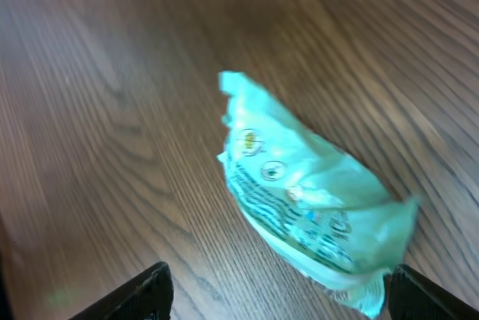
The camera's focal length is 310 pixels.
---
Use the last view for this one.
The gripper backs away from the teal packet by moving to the left.
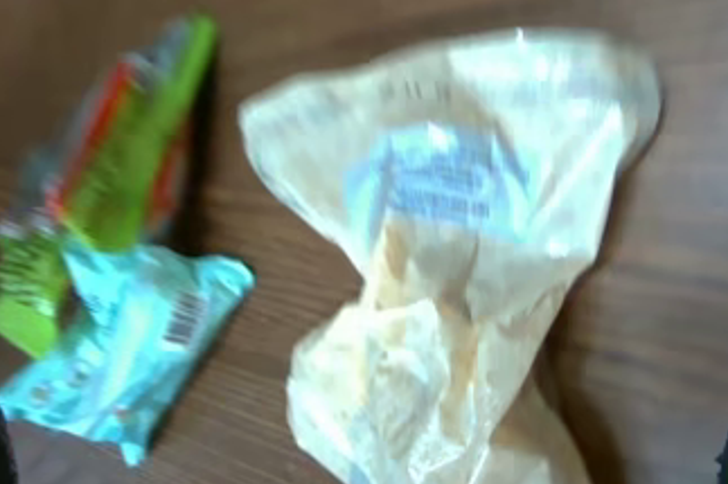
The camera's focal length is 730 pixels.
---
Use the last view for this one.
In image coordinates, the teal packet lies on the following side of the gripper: left.
